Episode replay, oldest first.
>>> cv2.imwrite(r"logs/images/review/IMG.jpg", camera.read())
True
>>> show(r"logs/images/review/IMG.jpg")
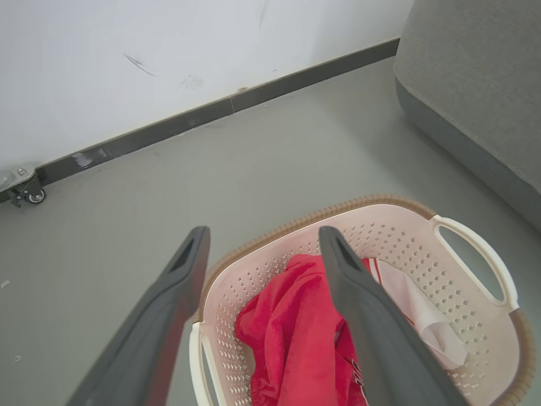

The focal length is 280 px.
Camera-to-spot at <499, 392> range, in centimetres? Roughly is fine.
22 cm from the camera.
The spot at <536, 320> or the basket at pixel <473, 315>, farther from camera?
the spot at <536, 320>
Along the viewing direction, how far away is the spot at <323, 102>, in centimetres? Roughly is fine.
Approximately 74 cm.
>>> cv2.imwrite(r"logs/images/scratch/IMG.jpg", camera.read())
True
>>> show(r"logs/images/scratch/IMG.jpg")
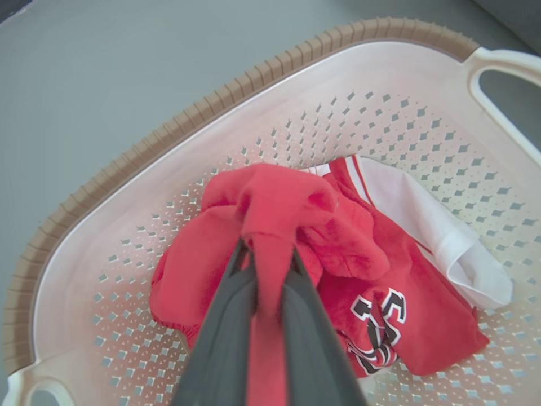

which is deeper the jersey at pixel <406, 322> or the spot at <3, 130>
The spot at <3, 130> lies farther out.
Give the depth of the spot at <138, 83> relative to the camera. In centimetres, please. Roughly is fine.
Looks like 37 cm.
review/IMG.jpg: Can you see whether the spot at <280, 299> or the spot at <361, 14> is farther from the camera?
The spot at <361, 14> is further away.
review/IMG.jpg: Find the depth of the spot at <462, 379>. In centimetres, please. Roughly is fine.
Maybe 27 cm.
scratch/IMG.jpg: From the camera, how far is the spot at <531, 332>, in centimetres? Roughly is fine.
That's 16 cm.
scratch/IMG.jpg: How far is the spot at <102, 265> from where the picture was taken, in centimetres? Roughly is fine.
The camera is 19 cm from the spot at <102, 265>.
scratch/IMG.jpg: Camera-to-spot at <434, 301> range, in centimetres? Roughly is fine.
I'd say 19 cm.
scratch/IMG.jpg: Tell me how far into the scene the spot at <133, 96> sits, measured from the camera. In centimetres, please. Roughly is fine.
I'd estimate 37 cm.
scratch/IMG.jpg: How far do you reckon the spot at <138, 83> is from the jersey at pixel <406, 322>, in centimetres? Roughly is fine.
Straight line: 41 cm.
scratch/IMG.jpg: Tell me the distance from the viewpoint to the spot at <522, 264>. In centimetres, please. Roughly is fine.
The depth is 18 cm.
